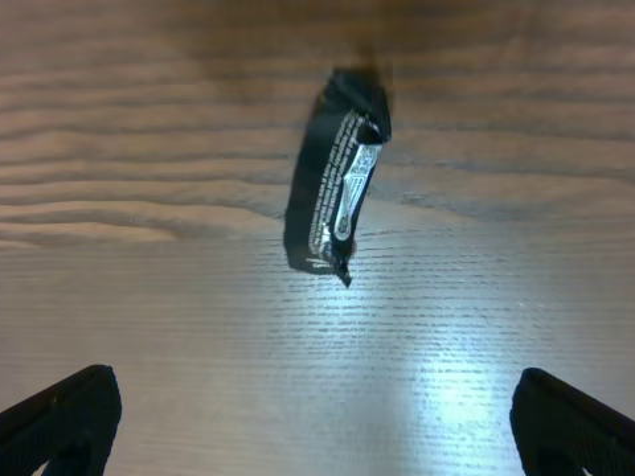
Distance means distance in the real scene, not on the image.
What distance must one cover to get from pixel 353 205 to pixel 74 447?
11.8cm

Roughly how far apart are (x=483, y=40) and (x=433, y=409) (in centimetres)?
16.8

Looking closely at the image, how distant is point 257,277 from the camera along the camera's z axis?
201mm

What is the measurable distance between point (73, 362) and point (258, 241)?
5.28 inches

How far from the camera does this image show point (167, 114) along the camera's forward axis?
181 millimetres

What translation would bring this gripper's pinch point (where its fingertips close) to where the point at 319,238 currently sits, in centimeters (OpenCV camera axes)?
(0.3, -3.4, 7.2)

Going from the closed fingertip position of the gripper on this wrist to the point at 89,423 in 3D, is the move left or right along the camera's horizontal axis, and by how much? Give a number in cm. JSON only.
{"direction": "left", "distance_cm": 4.4}

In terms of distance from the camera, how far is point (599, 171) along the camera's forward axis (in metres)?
0.167

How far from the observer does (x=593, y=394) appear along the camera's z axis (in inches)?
7.88

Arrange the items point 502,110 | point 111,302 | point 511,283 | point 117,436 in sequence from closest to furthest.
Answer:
point 502,110, point 511,283, point 111,302, point 117,436

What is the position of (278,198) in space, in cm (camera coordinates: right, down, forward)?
(-1.7, -1.7, 18.7)

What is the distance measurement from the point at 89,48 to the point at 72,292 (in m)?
0.120

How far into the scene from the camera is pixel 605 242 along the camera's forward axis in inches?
6.92

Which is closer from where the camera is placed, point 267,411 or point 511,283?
point 511,283

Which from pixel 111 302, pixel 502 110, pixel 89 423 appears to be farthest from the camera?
pixel 111 302

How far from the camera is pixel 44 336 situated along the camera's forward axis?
0.230 m

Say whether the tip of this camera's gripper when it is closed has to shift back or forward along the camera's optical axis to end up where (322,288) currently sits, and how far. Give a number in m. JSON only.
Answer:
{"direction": "forward", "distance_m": 0.104}

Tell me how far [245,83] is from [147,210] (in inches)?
2.92

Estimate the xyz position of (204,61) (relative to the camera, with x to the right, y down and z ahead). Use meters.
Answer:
(-0.046, -0.071, 0.172)

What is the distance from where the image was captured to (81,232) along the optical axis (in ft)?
0.674

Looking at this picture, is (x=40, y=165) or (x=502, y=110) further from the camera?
(x=40, y=165)

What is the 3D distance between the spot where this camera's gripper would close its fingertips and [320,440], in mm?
155

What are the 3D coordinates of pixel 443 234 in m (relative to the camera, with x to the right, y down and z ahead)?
(0.053, -0.001, 0.183)

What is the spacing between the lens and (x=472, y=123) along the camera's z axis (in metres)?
0.167

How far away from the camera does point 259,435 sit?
0.769 feet

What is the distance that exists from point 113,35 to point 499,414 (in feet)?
0.803
